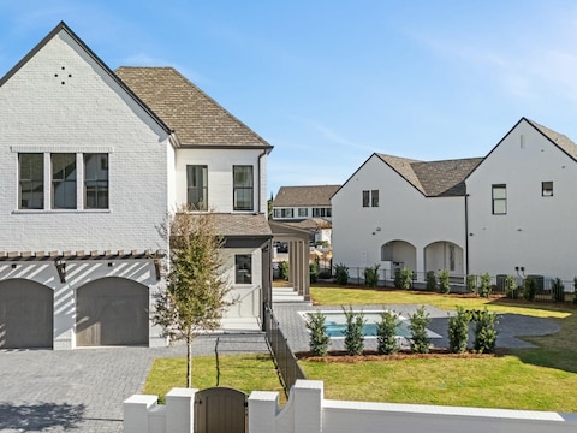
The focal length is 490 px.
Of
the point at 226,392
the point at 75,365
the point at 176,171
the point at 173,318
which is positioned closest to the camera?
the point at 226,392

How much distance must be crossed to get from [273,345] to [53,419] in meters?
6.77

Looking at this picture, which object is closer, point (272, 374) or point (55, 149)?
point (272, 374)

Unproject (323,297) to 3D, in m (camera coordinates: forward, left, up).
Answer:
(29.19, -2.10, -4.85)

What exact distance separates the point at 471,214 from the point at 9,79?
2908 cm

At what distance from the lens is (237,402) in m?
8.70

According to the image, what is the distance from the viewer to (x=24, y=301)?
15901 mm

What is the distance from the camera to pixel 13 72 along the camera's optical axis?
15.8 meters

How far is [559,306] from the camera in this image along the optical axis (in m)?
26.7

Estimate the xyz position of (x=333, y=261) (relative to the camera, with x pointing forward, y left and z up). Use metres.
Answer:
(40.73, -3.73, -3.76)

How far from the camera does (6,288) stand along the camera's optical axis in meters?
15.8

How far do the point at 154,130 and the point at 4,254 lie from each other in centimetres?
640

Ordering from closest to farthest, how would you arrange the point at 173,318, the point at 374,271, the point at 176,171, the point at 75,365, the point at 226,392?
the point at 226,392 < the point at 173,318 < the point at 75,365 < the point at 176,171 < the point at 374,271

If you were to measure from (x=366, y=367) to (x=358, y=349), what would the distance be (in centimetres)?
116

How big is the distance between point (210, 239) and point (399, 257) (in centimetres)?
2897

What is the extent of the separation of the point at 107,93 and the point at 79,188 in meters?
3.38

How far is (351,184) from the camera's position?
39625 mm

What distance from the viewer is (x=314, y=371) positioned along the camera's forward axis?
13.6 metres

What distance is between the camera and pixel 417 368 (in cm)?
1395

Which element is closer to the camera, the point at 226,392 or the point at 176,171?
the point at 226,392

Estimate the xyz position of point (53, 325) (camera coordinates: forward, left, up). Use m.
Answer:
(15.85, 7.88, -3.65)

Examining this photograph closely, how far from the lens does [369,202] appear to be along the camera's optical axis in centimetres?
3864

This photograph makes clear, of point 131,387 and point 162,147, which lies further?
point 162,147
